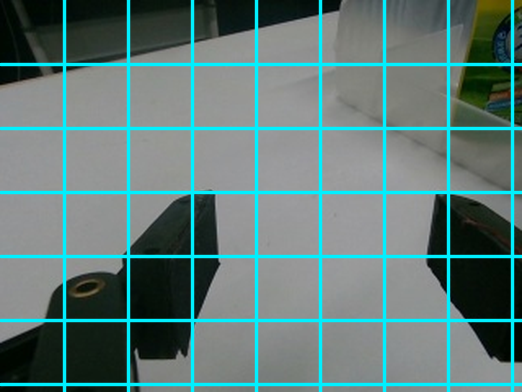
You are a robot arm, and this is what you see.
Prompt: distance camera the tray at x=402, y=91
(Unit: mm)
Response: Around 286 millimeters.

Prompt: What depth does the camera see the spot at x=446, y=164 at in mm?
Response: Around 277 millimeters.

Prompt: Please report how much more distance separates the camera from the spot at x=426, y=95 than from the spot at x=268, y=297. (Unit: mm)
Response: Around 77 millimeters.

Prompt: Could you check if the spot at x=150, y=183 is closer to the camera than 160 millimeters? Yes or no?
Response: No.

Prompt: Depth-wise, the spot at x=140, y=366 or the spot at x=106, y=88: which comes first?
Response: The spot at x=140, y=366.

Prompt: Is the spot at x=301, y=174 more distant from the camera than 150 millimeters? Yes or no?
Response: Yes.

